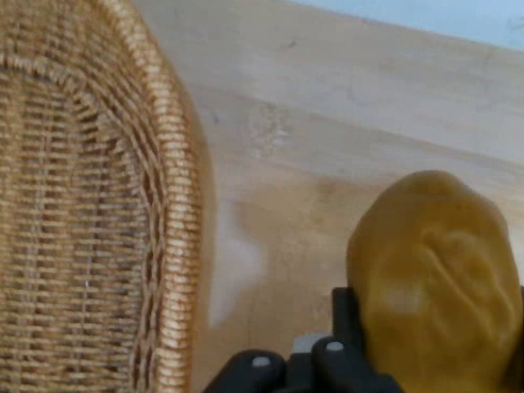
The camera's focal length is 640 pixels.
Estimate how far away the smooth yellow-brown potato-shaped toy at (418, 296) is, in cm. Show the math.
Physical size ≈ 4.0 cm
Edge pixels: (356, 296), (521, 296)
Apparent size = 521 − 356 = 165 px
Depth = focal length × physical size ÷ apparent size = 640 × 4.0 ÷ 165 = 15.5 cm
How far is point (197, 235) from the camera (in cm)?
20.4
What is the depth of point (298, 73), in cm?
28.1
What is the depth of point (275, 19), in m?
0.285
